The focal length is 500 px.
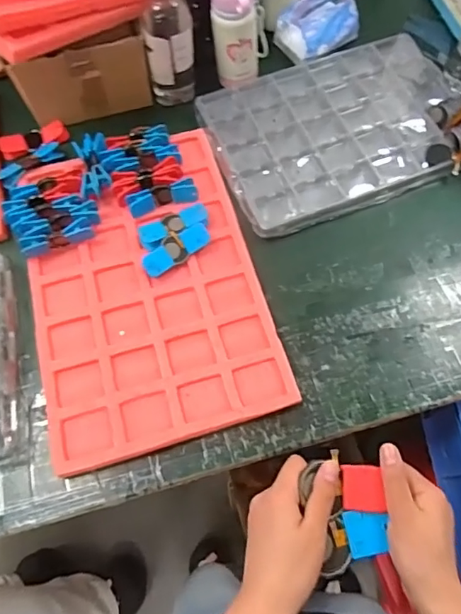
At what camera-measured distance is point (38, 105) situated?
0.83 meters

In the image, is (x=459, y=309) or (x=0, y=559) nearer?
(x=459, y=309)

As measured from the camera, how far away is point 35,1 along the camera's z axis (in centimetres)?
64.8

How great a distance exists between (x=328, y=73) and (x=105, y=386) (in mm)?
673

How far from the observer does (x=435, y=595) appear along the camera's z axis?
395mm

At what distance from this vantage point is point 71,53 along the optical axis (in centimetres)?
78.8

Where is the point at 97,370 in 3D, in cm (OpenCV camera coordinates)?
(-18.4, 8.7, 70.0)

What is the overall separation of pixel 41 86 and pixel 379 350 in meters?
0.69

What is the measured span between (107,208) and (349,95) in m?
0.48

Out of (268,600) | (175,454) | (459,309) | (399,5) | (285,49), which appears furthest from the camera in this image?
(399,5)

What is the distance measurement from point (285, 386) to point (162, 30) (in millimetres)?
606

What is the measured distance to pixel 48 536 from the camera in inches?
53.46

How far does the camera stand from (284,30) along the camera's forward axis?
0.91m

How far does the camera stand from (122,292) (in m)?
0.74

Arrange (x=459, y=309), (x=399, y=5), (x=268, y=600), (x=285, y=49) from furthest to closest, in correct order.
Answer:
1. (x=399, y=5)
2. (x=285, y=49)
3. (x=459, y=309)
4. (x=268, y=600)

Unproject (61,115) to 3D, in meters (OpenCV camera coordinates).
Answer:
(-0.301, -0.340, 0.866)

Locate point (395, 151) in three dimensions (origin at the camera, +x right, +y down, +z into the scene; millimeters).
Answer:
(281, -266, 834)

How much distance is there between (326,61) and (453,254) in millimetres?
428

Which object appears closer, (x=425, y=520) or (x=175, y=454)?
(x=425, y=520)

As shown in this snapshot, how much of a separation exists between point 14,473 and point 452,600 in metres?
0.53

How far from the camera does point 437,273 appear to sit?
0.77 meters

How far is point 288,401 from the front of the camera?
67.7cm

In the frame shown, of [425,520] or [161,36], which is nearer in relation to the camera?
[425,520]
